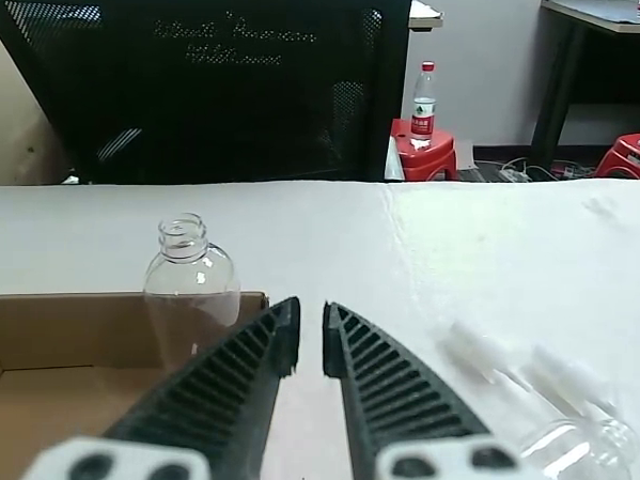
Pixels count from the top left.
Question: What distance is the surface at [505, 84] from the camera at? A rough figure will do.
Answer: 187 cm

Question: depth of the surface at [260, 191]
A rough figure will do.
Answer: 55 cm

Question: camera distance: the surface at [64, 212] less than the surface at [83, 283]?
Answer: No

Question: How far is the surface at [260, 191] located from the surface at [1, 314]? A rough figure will do.
Answer: 29 cm

Question: Need depth of the surface at [1, 314] from the camera. A rough figure will do.
Answer: 31 cm

Question: Which is further into the scene, the surface at [590, 435] or the surface at [558, 113]?
Answer: The surface at [558, 113]

Question: Roughly how far is the surface at [505, 84] from the surface at [558, 113] in the actual scene? A rough figure will do.
Answer: 23 cm

Question: If you measured straight from the surface at [64, 212] to the surface at [83, 283] with a ruler, what would you get? A rough figure will do.
Answer: 15 cm

